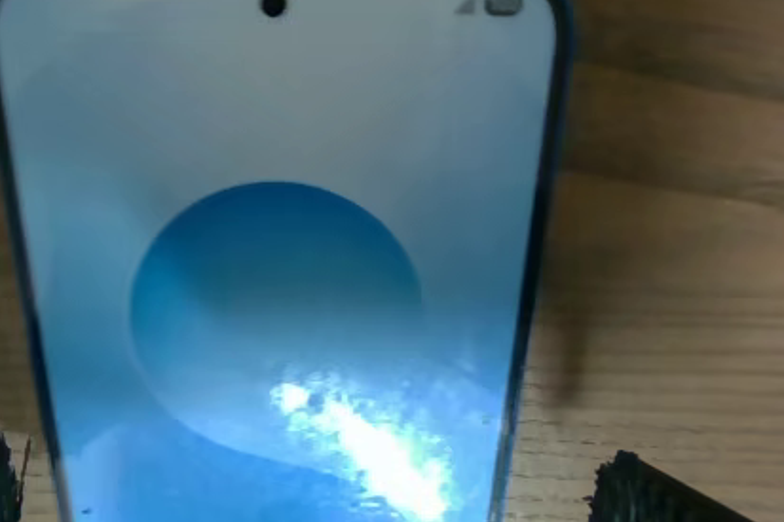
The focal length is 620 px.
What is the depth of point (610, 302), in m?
0.100
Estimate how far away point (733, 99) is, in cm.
8.9
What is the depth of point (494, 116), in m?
0.089
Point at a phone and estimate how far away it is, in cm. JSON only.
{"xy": [276, 116], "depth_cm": 8.9}
